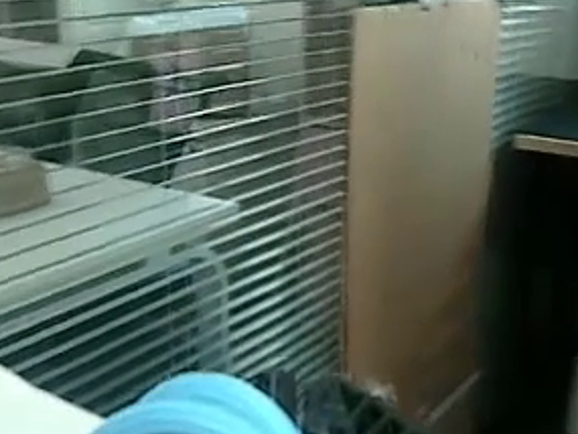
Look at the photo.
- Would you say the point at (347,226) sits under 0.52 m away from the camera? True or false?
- False
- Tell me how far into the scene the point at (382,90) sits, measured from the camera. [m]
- 1.231 m
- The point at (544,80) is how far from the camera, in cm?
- 170.0 cm
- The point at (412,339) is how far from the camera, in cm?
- 138.4 cm
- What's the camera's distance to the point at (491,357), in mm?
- 1640 mm
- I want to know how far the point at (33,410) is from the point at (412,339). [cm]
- 79.0 cm
